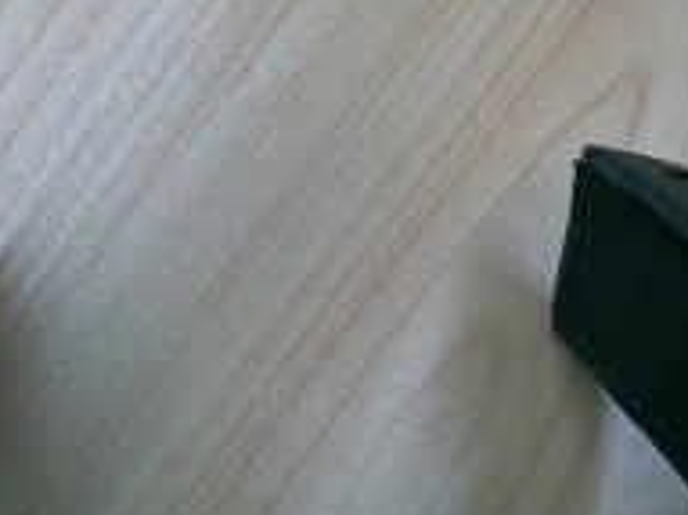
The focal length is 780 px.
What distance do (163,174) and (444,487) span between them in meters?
0.055

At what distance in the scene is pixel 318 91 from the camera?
4.59 inches

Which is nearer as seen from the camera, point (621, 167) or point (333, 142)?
point (621, 167)

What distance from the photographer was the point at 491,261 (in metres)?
0.111

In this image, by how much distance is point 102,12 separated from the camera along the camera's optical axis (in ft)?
0.380

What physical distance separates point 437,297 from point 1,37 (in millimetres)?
75

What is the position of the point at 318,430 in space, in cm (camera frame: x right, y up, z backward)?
(-0.4, -2.1, -9.9)

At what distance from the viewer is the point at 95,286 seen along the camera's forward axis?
10.1 cm

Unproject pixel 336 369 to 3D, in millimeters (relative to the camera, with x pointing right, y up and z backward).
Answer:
(-1, -14, -102)

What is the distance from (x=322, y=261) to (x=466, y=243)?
0.066ft

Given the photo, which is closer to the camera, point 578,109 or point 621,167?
point 621,167

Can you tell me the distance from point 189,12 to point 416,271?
5.3cm

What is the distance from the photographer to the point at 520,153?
118mm

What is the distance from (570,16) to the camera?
0.423ft

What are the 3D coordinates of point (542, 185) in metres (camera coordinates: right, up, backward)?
(0.027, 0.010, -0.117)

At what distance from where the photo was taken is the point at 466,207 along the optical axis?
0.373ft

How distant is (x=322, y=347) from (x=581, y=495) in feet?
0.116

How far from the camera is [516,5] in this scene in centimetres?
12.8

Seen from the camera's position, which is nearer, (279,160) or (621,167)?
(621,167)

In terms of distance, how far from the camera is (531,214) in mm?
115

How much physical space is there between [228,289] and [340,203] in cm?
2.0
